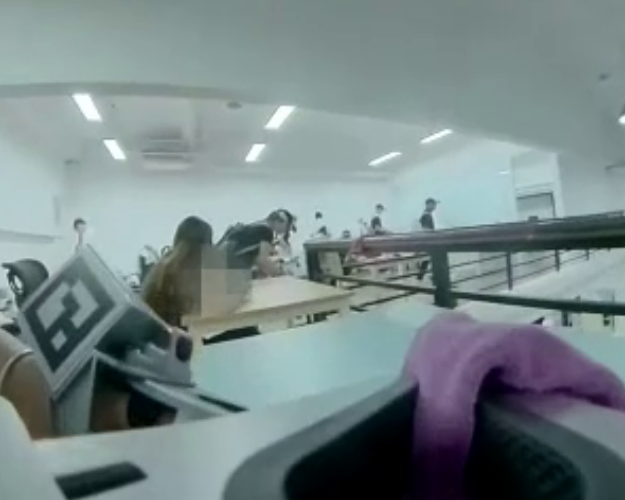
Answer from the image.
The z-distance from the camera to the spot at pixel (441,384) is 8.4cm.
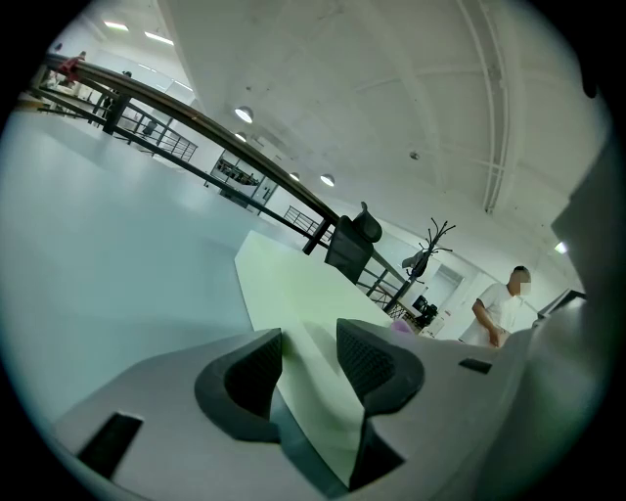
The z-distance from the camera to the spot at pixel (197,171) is 53.3cm.
